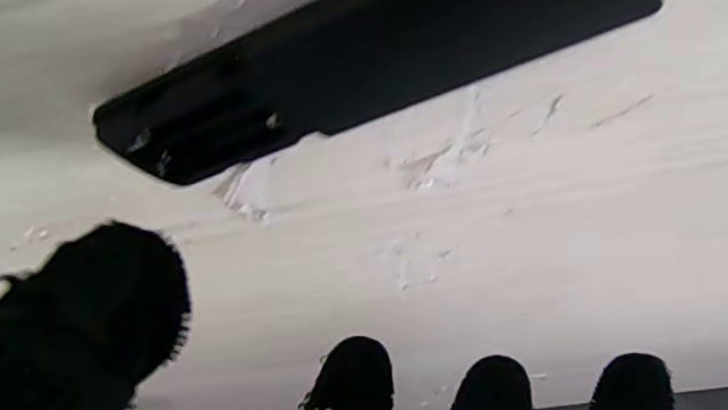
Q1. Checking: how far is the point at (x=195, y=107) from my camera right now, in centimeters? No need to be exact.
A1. It's 18 cm away.

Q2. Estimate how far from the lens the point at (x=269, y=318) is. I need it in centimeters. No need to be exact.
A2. I'd say 31 cm.

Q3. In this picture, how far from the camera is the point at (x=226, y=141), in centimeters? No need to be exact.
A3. Roughly 19 cm.

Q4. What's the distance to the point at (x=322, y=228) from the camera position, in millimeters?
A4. It's about 244 mm away.

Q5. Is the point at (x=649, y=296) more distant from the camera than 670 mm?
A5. No.

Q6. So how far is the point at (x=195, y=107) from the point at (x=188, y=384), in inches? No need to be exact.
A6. Straight line: 11 in.

